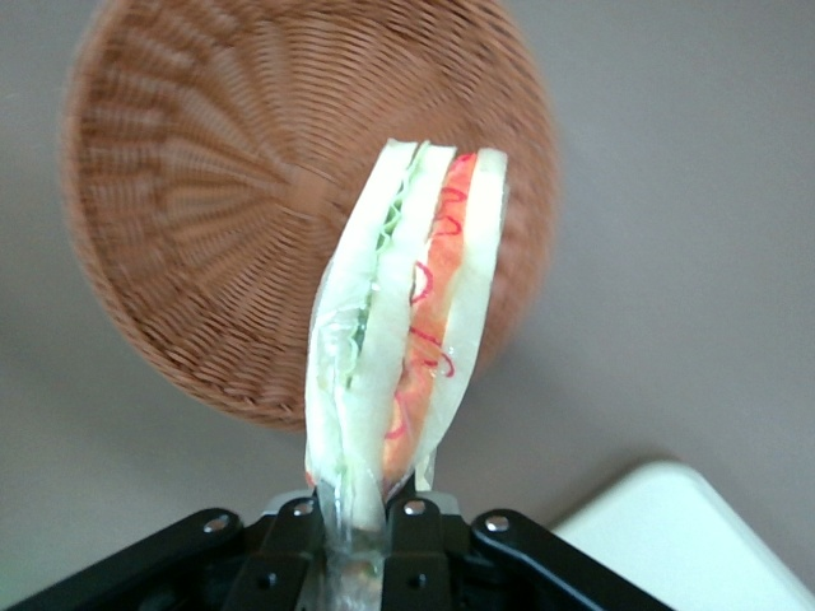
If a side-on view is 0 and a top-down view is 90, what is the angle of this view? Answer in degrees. 78
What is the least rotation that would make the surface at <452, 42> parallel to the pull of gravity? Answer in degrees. 27
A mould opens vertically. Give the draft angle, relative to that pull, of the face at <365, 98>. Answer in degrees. 87
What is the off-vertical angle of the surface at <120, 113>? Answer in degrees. 32
